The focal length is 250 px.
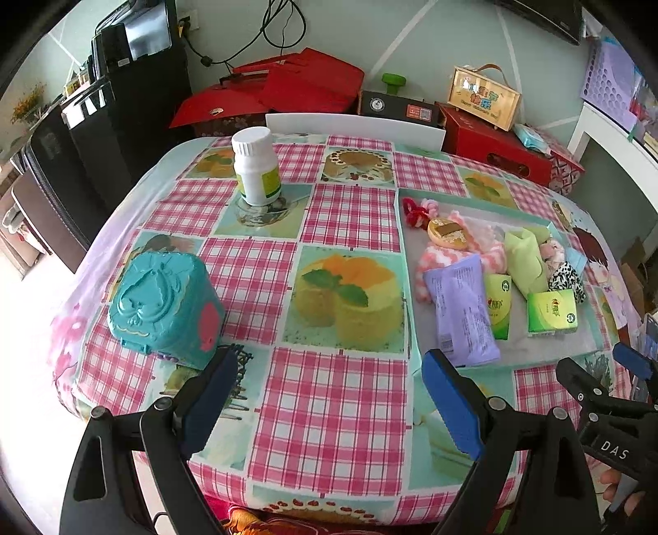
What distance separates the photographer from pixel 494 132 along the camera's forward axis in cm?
47.4

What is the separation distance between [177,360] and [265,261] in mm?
143

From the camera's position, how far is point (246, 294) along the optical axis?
0.255 m

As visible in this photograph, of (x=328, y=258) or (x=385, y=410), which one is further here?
(x=328, y=258)

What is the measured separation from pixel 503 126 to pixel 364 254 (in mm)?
618

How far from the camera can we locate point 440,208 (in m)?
0.314

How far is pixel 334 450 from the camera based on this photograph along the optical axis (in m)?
0.169

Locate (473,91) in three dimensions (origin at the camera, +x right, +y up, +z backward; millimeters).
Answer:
(404, 528, -458)

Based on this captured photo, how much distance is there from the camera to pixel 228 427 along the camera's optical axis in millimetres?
177

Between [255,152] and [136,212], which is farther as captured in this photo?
[136,212]

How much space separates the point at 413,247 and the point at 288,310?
15.9 cm

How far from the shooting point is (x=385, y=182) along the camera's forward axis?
14.13 inches

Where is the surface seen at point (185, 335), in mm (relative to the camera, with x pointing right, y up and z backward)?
(-98, -36, -152)

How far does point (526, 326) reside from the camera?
8.72 inches

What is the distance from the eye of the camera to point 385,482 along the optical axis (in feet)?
0.494

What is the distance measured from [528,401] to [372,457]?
0.172 meters

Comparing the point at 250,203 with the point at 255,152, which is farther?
the point at 250,203
